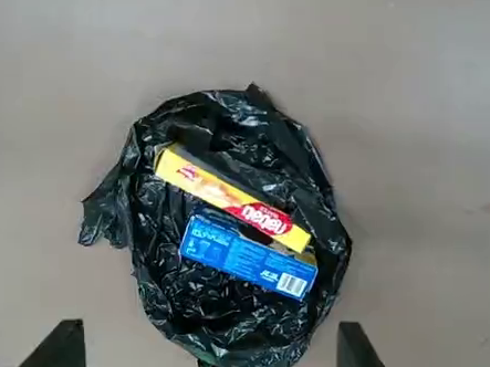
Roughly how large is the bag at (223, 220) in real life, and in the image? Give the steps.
Actual span ≈ 36.3 cm
Endpoints: (136, 123), (317, 325)
Span in pixels = √((317 − 136)² + (325 − 123)²) = 271 px
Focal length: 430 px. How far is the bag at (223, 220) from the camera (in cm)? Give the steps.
Depth = focal length × actual span / span in pixels = 430 × 36.3 / 271 = 57.6 cm
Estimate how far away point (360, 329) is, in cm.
13.3
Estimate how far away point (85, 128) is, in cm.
58.2
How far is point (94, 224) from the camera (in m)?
0.61
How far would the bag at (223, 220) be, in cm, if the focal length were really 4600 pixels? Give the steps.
Depth = focal length × actual span / span in pixels = 4600 × 36.3 / 271 = 616.2 cm
